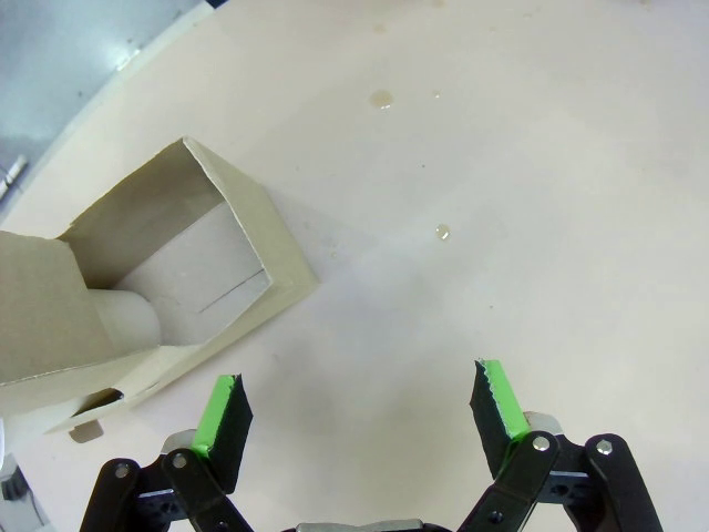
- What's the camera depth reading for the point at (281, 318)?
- 25 centimetres
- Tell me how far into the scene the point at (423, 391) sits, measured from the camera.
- 23 centimetres
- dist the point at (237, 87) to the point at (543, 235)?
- 23 centimetres
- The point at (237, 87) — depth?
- 26 centimetres
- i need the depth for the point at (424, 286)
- 24 centimetres
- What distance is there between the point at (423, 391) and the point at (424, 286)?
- 6 centimetres
